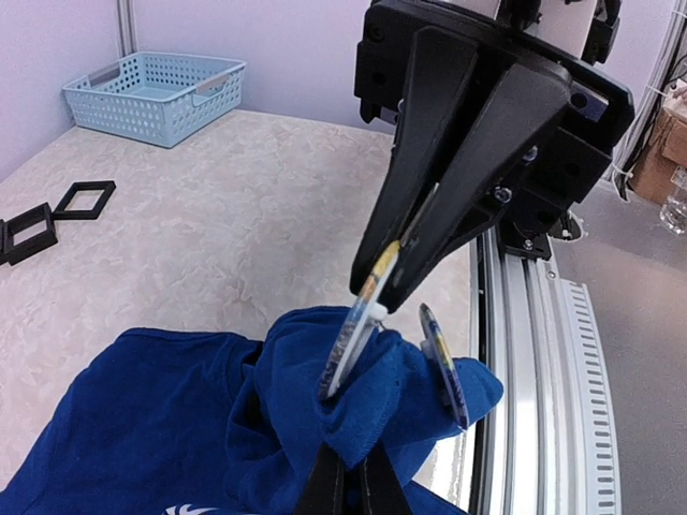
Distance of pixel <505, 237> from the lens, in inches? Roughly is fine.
16 in from the camera.
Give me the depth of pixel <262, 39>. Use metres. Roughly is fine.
I'd estimate 0.59 m.
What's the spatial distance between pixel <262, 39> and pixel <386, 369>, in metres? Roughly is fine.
0.67 m
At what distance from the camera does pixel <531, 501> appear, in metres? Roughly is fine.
Roughly 0.21 m from the viewpoint.
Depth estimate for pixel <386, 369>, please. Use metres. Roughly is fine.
I'd say 0.09 m.
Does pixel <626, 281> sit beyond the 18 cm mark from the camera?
Yep.
